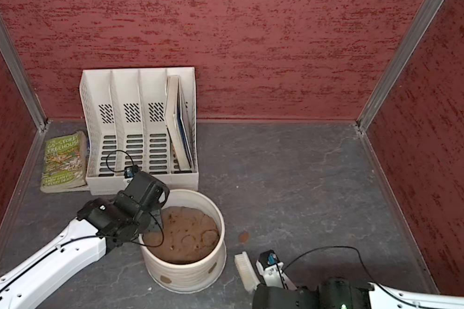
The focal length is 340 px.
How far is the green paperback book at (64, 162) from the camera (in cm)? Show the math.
Physical size ~ 13.8 cm
Edges: (43, 164), (85, 160)
Apparent size = sqrt((85 - 43)**2 + (164 - 160)**2) = 42 px
Distance = focal length * physical size / apparent size = 340 * 13.8 / 42 = 111.7 cm
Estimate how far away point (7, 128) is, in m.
1.055
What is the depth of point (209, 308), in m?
0.832
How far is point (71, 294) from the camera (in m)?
0.850
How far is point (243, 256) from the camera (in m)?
0.791
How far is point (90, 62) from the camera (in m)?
1.074
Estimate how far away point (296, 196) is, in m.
1.044
